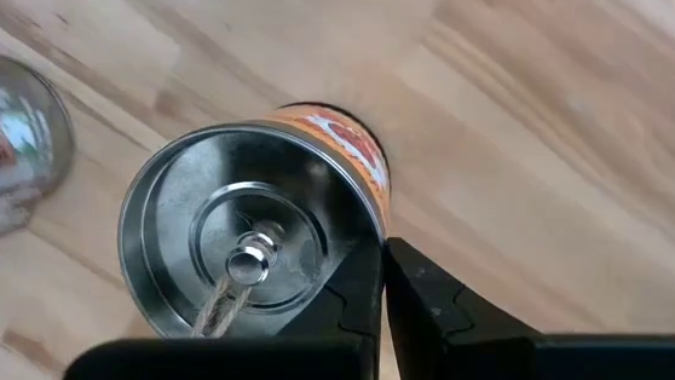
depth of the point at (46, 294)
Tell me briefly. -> 0.242 m or so.
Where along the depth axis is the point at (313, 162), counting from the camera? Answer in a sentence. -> It's 0.108 m away.
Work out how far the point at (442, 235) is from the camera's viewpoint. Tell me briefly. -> Around 0.189 m.
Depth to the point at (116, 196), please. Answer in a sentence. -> The point at (116, 196) sits about 0.216 m away.
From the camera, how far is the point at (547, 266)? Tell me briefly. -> About 0.184 m from the camera.
